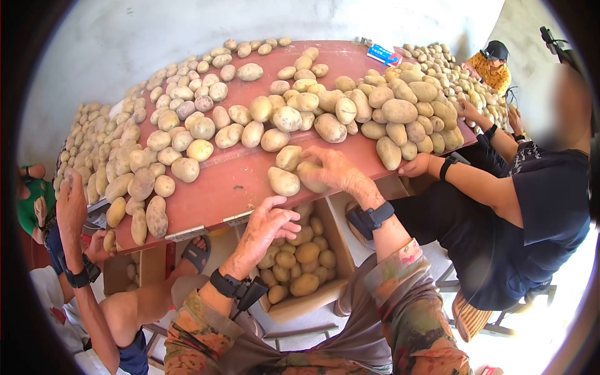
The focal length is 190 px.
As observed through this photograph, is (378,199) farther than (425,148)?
No

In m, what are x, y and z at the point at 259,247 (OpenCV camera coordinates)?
(-0.080, 0.101, 0.282)

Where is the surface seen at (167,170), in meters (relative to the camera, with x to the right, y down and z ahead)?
(-0.359, -0.032, 0.385)

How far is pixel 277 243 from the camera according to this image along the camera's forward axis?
0.568 m

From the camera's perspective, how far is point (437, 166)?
0.439 m

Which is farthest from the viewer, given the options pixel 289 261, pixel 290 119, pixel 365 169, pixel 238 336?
pixel 289 261

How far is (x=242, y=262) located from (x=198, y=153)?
27.2 cm

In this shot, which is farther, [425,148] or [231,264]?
[425,148]

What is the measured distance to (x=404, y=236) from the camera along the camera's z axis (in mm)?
277

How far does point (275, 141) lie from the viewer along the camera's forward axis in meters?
0.408

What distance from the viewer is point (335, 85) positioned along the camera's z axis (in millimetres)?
547

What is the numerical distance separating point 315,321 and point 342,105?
746 mm

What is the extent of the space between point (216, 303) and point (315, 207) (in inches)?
18.92

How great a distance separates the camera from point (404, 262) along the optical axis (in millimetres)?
257

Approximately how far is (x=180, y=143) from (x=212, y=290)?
32.8 centimetres

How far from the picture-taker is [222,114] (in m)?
0.424

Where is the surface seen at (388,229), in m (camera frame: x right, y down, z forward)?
(0.124, 0.073, 0.281)

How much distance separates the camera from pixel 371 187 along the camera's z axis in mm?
306

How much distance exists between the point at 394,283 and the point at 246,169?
0.376 m

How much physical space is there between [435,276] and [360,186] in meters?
0.804

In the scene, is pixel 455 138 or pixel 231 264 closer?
pixel 231 264

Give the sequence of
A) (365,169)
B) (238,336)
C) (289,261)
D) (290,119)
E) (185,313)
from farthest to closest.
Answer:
(289,261) → (365,169) → (290,119) → (238,336) → (185,313)

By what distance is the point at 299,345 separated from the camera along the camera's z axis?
21.63 inches
